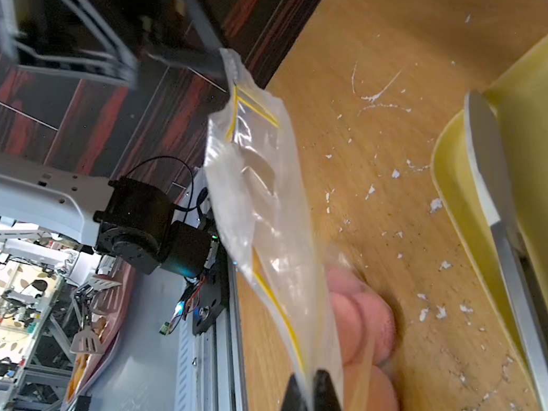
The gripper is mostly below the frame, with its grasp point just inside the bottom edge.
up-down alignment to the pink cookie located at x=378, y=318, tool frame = down: 75 mm
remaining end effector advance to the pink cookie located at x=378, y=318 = 99 mm
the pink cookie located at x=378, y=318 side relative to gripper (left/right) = right
